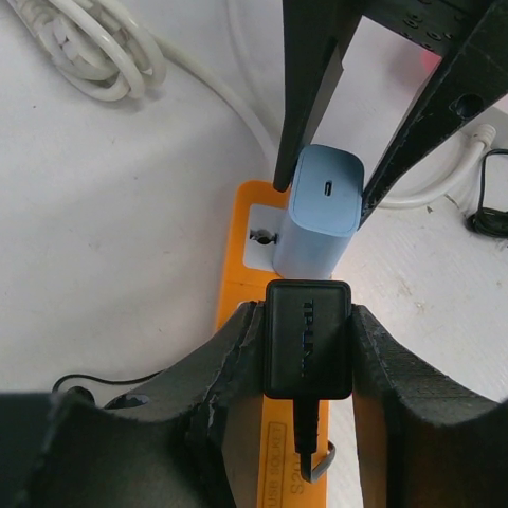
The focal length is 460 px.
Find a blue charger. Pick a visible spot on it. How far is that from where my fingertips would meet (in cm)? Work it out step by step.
Where the fingertips would meet: pixel (310, 316), depth ≈ 14.9 cm
Blue charger: pixel (320, 222), depth ≈ 17.0 cm
Ahead = object depth - fingertip depth = 17.0 - 14.9 = 2.1 cm
Right of the fingertips ≈ 0.3 cm
Down from the fingertips ≈ -3.2 cm
Straight-line distance = √(ahead² + right² + down²) = √(2.1² + 0.3² + (-3.2)²) = 3.8 cm
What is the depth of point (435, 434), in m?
0.042
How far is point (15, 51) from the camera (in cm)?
24.3
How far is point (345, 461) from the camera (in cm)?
22.2
